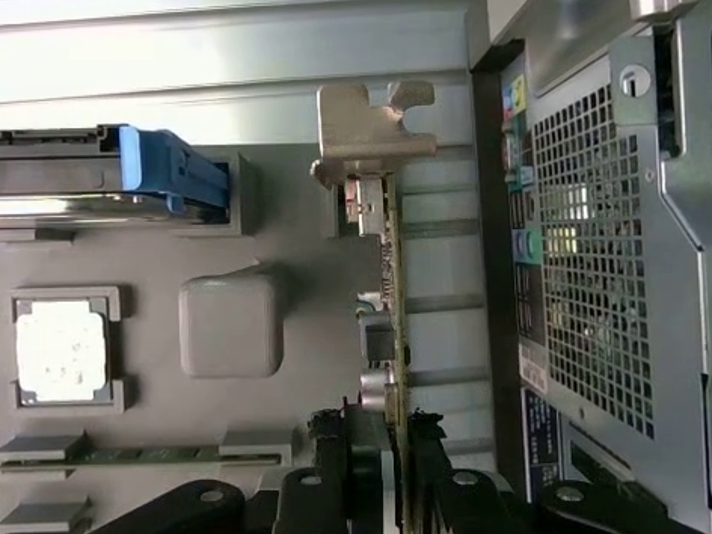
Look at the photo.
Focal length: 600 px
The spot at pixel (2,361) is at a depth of 12.0 inches.
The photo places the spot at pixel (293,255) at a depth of 12.2 inches.
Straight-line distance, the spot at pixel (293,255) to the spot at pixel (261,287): 5.5 inches.
